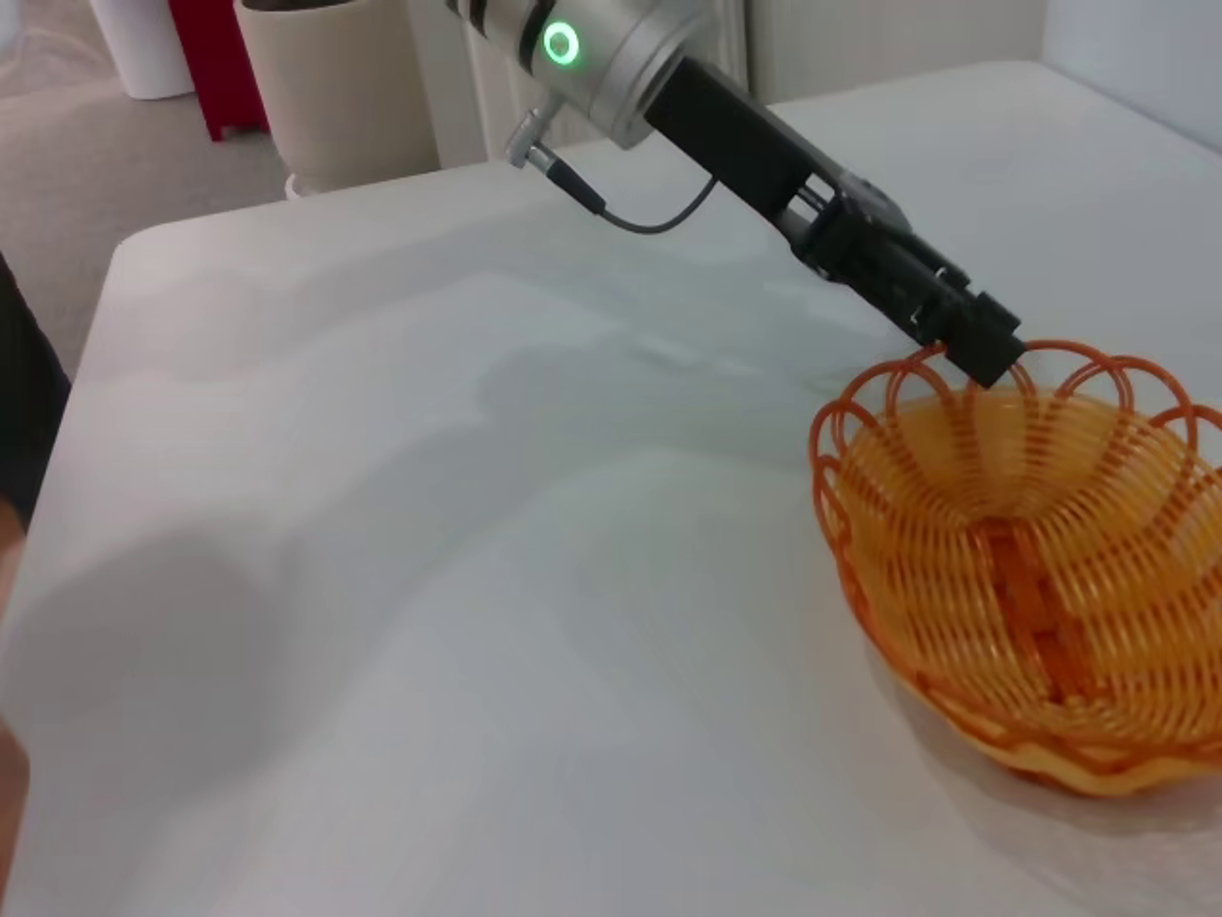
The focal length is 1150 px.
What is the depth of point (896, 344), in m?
0.497
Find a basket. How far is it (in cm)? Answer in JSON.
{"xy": [1024, 530], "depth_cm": 38.0}
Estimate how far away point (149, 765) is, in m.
0.352
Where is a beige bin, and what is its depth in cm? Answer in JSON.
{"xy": [337, 71], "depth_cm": 163.8}
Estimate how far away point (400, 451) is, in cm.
47.7
